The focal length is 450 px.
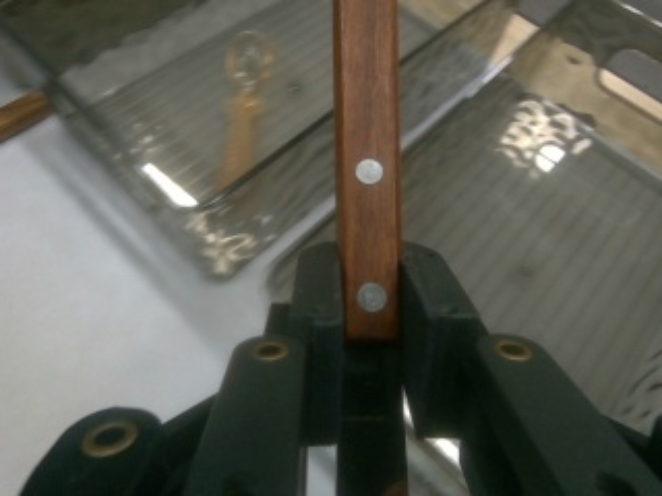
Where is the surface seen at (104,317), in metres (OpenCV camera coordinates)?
(-0.112, 0.034, 0.221)

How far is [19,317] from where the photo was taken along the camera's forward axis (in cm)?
21.7

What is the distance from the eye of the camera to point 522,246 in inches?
10.24

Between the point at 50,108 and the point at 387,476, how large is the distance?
0.29 meters

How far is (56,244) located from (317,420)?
8.60 inches

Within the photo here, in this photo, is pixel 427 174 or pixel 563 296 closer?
pixel 563 296

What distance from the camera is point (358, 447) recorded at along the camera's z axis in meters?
0.08

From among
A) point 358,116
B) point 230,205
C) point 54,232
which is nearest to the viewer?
point 358,116

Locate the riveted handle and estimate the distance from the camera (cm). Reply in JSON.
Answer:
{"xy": [365, 156], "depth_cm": 9.3}

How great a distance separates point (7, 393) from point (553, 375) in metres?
0.23

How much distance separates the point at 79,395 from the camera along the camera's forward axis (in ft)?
0.67

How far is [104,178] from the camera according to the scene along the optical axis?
0.841 feet

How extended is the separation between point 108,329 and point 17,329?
0.140 ft

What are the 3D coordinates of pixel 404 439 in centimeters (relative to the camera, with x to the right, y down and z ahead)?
(1.4, 3.6, 8.5)

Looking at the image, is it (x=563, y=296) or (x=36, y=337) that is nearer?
(x=36, y=337)

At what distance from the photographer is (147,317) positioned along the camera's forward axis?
22.3cm

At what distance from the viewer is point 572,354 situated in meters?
0.23

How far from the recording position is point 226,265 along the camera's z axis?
0.730 ft
